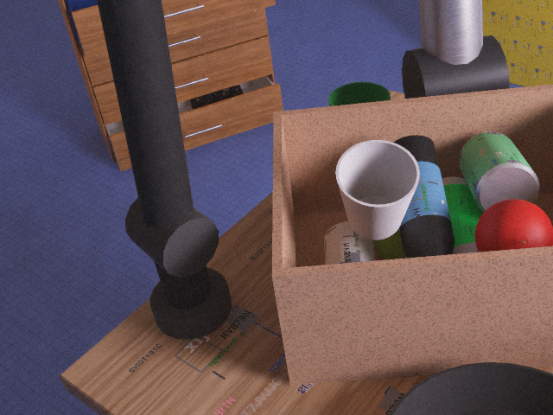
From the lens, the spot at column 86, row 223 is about 2.493 meters away.
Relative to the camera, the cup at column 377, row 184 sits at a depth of 0.827 meters.
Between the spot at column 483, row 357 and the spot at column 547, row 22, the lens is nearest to the spot at column 483, row 357.
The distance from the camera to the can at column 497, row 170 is 0.813 meters.
